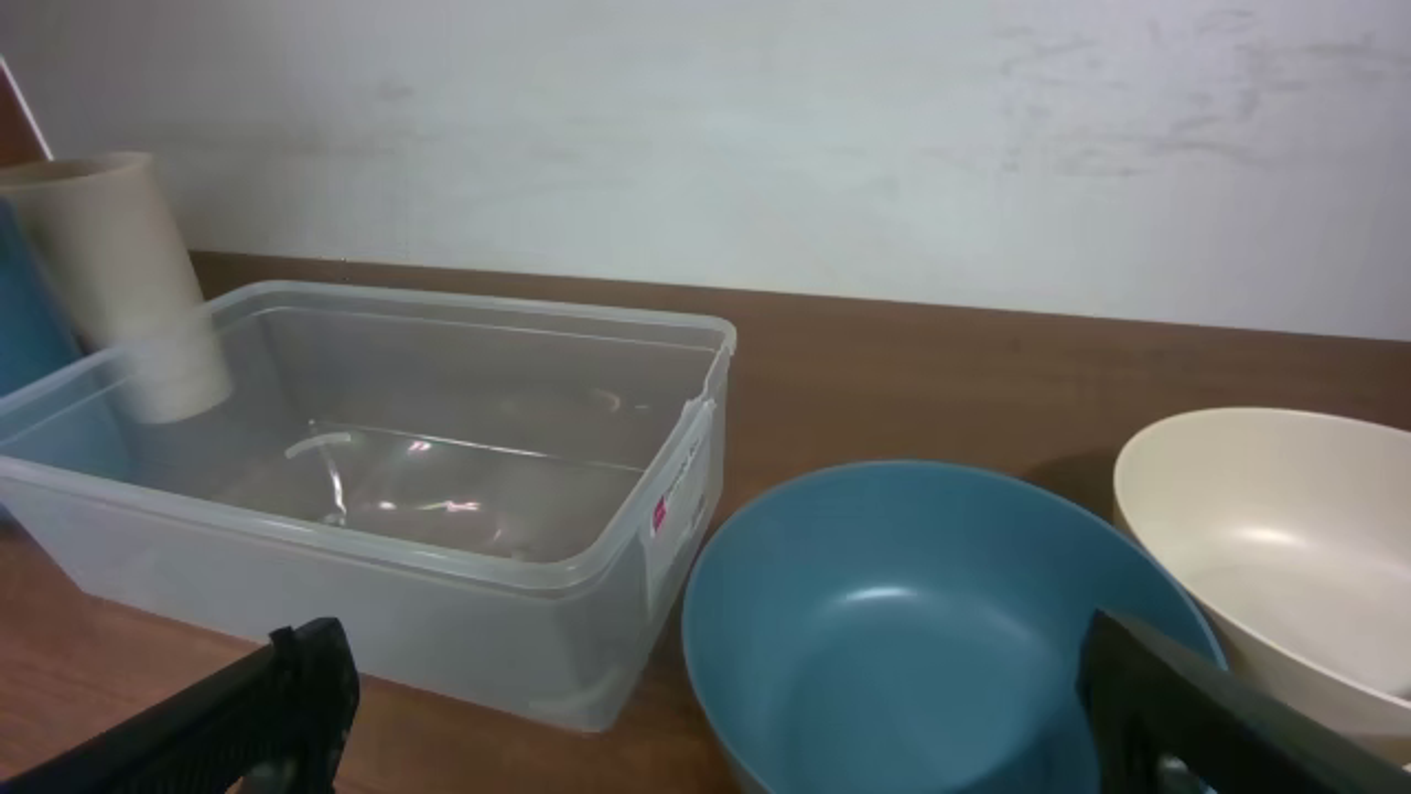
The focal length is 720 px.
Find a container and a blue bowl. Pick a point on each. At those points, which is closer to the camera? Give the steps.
Container: at (444, 481), depth: about 41.9 cm
Blue bowl: at (898, 587), depth: about 31.3 cm
Depths: 31.3 < 41.9
Closer to the camera: blue bowl
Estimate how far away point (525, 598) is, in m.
0.226
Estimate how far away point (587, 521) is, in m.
0.383
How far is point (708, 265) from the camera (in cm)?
65.0
